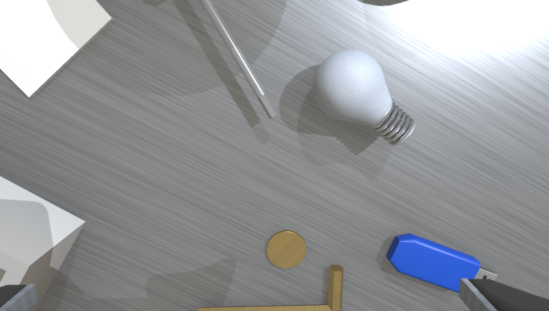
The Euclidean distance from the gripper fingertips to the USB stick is 12.0 centimeters.
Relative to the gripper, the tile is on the left.
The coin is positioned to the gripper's right.
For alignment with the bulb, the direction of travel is right.
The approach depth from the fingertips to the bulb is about 6.0 centimeters.
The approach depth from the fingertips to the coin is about 8.3 centimeters.
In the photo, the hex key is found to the right of the gripper.
